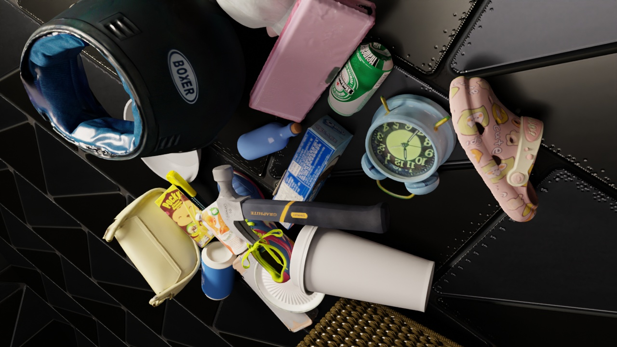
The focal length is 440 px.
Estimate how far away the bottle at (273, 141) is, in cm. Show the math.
Edge pixels: (237, 150), (301, 127)
Physical span ≈ 11.3 cm
Span in pixels = √((301 − 237)² + (150 − 127)²) = 68 px
Distance from the camera = focal length × physical span / span in pixels = 440 × 11.3 / 68 = 73.1 cm
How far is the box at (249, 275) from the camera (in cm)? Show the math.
Edge pixels: (236, 257), (304, 328)
Physical span ≈ 21.7 cm
Span in pixels = √((304 − 236)² + (328 − 257)²) = 98 px
Distance from the camera = focal length × physical span / span in pixels = 440 × 21.7 / 98 = 97.4 cm
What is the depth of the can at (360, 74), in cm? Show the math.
Edge pixels: (383, 46), (334, 111)
Physical span ≈ 10.9 cm
Span in pixels = √((383 − 334)² + (111 − 46)²) = 81 px
Distance from the camera = focal length × physical span / span in pixels = 440 × 10.9 / 81 = 59.2 cm
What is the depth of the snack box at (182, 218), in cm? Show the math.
Edge pixels: (163, 192), (211, 240)
Physical span ≈ 15.2 cm
Span in pixels = √((211 − 163)² + (240 − 192)²) = 68 px
Distance from the camera = focal length × physical span / span in pixels = 440 × 15.2 / 68 = 98.4 cm
